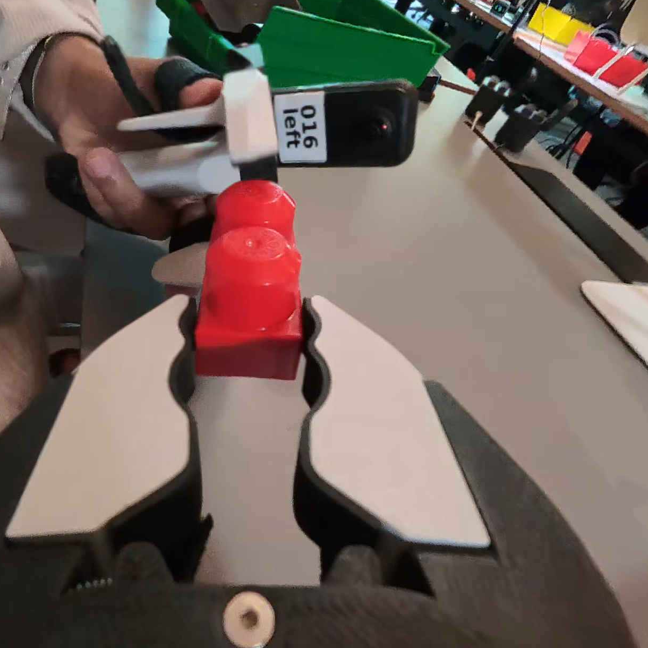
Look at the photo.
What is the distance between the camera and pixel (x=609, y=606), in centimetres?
6.4 cm.
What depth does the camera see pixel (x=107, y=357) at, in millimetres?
92 mm.
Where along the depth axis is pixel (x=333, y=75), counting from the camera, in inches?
19.0 in.
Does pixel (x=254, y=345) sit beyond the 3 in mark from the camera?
Yes.
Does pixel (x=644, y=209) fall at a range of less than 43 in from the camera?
No.
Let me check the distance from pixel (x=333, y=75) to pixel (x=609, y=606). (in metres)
0.522 m.
